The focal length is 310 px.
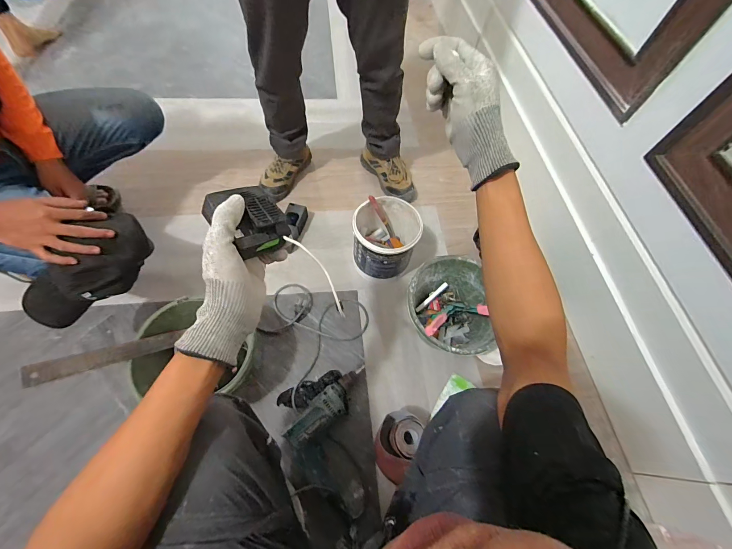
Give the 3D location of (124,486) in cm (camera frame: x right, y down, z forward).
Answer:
(-21.7, 19.0, 27.8)

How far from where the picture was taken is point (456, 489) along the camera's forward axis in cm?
37.5

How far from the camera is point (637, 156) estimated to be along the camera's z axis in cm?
71.3

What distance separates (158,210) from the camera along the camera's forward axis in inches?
45.28

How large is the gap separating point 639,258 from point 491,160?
1.971 ft

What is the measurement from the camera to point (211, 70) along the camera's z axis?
1480 mm

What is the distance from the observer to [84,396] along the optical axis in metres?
0.780

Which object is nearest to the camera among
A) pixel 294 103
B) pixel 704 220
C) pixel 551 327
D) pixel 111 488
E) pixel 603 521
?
pixel 603 521

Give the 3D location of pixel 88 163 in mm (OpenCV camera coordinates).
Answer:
(-737, -295, 824)

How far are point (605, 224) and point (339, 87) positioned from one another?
1.301 m

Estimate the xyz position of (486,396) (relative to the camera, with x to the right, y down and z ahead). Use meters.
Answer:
(0.159, 0.161, 0.410)

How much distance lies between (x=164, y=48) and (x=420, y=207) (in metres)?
1.592

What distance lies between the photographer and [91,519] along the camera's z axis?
26.5 cm

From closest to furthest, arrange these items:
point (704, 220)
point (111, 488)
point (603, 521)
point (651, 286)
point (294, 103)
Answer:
1. point (603, 521)
2. point (111, 488)
3. point (704, 220)
4. point (651, 286)
5. point (294, 103)

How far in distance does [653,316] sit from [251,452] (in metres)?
0.863

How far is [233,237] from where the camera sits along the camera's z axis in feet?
1.097

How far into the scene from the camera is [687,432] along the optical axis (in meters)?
0.638

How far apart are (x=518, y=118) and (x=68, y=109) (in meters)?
1.354

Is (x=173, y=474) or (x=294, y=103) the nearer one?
(x=173, y=474)

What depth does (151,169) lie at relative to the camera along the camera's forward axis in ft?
3.702

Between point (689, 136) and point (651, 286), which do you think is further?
point (651, 286)

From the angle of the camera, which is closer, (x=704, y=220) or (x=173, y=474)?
(x=173, y=474)

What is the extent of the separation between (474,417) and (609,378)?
2.144ft
